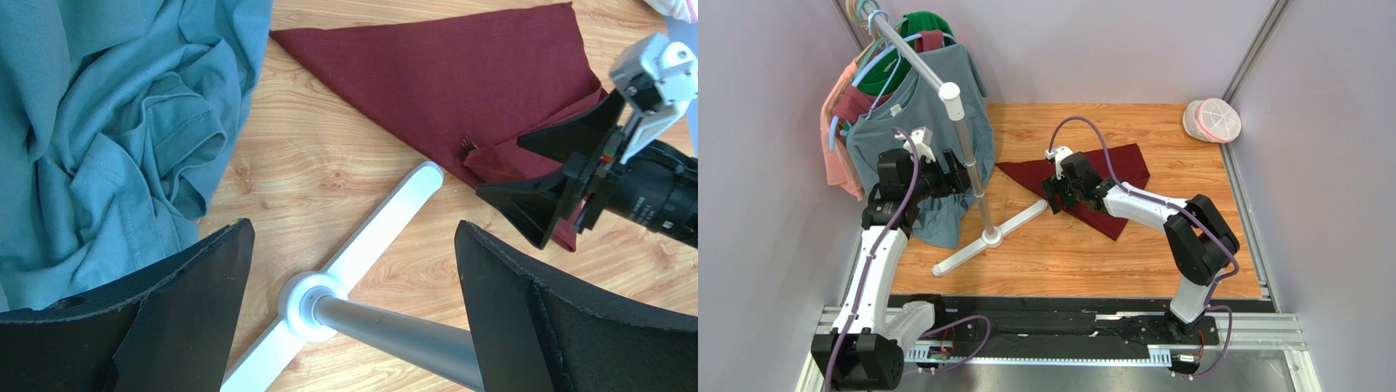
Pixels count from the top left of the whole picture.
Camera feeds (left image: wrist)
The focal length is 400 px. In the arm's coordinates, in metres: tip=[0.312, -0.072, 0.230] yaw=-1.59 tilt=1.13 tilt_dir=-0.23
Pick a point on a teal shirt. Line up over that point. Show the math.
Teal shirt: at (96, 94)
Going straight down, the gripper lands at: (250, 250)
Offset right in the image ~ -0.124 m
Offset up in the image ~ 0.106 m
Image right, in the arm's axes = (cos(yaw), sin(yaw)) = (cos(-1.59), sin(-1.59)) = (-0.019, -1.000)
Image up, in the arm's axes = (-sin(yaw), cos(yaw)) = (1.000, -0.019)
Move = offset right * image right + offset up * image up = -0.124 * (-0.019, -1.000) + 0.106 * (1.000, -0.019) = (0.108, 0.122) m
Goal = tip + move = (0.312, -0.072) + (0.108, 0.122) = (0.420, 0.050) m
Distance to move = sqrt(0.108**2 + 0.122**2) = 0.163 m
Lined up before the move (within 0.02 m)? 0.163 >= 0.02, so no
